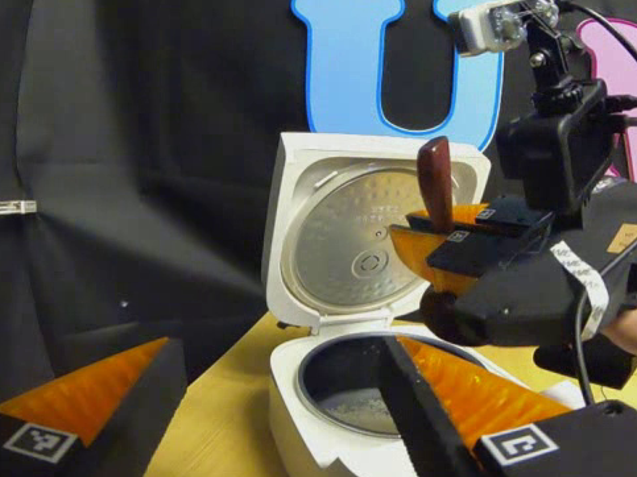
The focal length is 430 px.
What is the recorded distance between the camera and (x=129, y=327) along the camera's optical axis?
83.3cm

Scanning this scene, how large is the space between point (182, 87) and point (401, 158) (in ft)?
1.402

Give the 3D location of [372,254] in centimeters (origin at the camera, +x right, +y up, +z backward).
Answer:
(6.0, -2.2, -47.0)

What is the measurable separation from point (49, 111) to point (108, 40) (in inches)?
7.14

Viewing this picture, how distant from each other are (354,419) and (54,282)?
1.947 ft

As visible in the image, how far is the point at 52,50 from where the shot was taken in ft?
1.851

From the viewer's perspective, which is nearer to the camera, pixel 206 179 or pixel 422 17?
pixel 422 17

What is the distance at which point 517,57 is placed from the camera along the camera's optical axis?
50.4cm

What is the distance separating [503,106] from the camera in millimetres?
543

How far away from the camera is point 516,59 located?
50.6cm

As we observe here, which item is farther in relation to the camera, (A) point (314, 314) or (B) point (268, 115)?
(B) point (268, 115)

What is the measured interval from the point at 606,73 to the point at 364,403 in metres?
0.621

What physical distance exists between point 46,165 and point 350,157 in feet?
1.889

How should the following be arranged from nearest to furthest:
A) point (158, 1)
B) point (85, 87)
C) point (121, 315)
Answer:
point (158, 1), point (85, 87), point (121, 315)

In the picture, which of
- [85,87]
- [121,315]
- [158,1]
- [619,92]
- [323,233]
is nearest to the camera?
[323,233]

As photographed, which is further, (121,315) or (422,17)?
(121,315)

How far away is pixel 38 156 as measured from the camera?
61.7 cm

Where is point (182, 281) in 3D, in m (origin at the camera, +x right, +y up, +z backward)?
(-0.269, -0.106, -0.821)

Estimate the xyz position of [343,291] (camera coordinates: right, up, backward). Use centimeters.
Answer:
(3.0, -7.2, -49.2)

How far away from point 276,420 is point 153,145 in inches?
21.52

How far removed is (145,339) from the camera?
84.0 centimetres

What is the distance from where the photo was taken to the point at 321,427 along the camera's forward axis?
1.153 ft

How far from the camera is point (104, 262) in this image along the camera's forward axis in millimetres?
750
